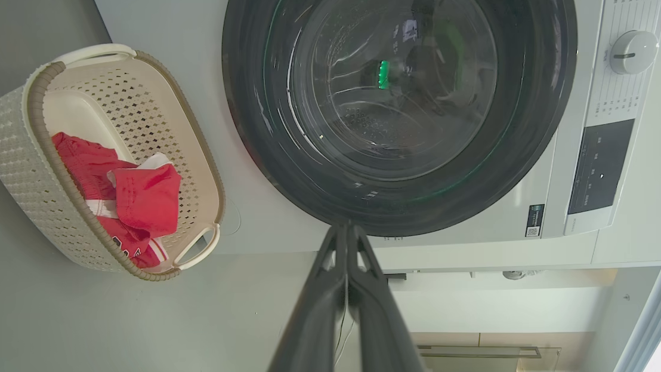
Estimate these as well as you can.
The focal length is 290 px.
| depth of the spot at pixel 447,39 | 413 mm. |
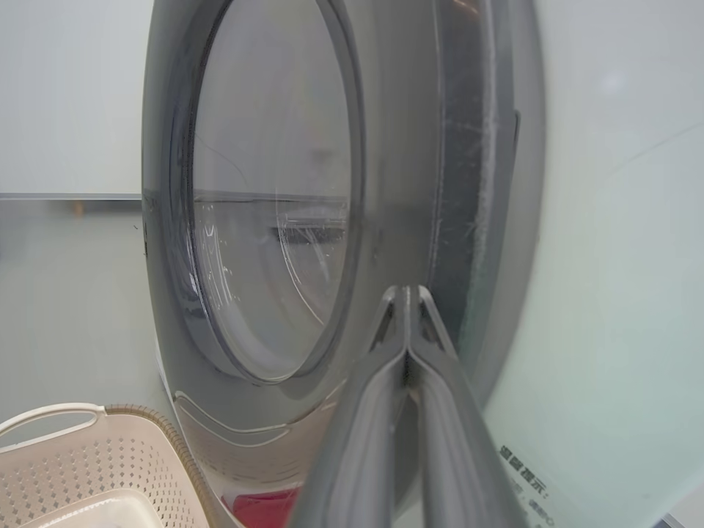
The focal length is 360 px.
| depth of the spot at pixel 43,355 | 636 mm. |
